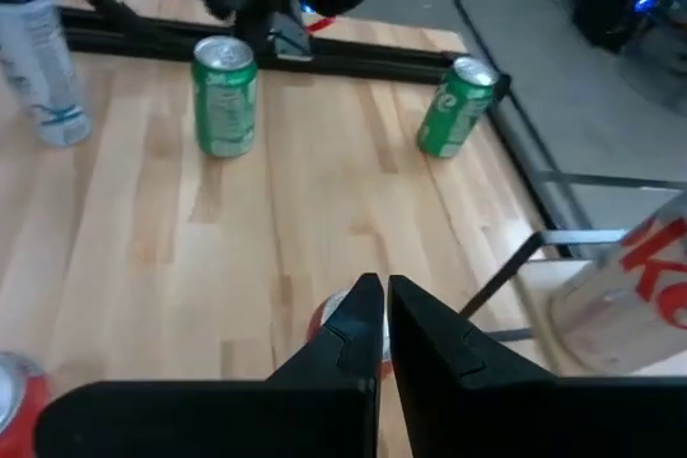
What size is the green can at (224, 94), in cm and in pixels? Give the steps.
Physical size ≈ 12.7 cm
Edges: (224, 36), (224, 157)
Size in the image = 157 - 36 = 121 px
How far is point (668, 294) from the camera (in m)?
0.195
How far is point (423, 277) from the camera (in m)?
0.451
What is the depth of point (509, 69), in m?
2.539
